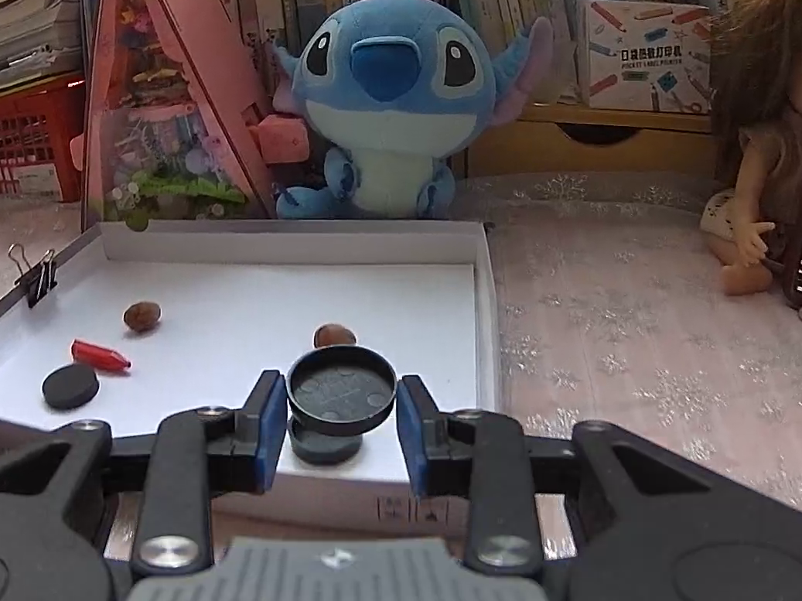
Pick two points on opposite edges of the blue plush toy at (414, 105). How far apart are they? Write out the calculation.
True span ≈ 19.6 cm
Edge pixels: (275, 105), (523, 105)
Span in pixels = 523 − 275 = 248 px
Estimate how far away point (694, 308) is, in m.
0.320
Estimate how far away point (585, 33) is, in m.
0.436
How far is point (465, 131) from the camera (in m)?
0.393
